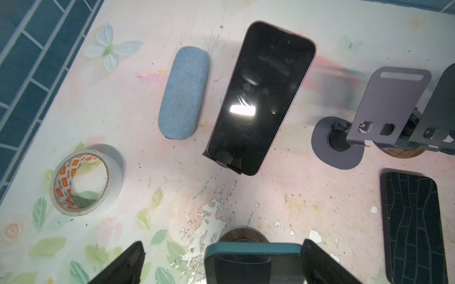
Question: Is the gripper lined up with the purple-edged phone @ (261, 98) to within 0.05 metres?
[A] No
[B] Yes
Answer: A

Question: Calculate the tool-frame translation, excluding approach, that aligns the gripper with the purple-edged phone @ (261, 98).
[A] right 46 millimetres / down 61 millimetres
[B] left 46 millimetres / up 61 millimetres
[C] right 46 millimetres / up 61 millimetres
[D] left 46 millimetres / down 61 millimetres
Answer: C

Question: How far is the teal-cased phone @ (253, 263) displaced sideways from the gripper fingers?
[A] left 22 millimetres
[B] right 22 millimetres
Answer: B

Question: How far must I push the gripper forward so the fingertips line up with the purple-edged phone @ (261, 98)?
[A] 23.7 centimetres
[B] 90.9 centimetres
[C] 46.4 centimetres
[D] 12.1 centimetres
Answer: D

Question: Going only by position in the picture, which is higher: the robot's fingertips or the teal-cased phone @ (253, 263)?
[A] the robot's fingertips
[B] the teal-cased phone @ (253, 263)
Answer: A

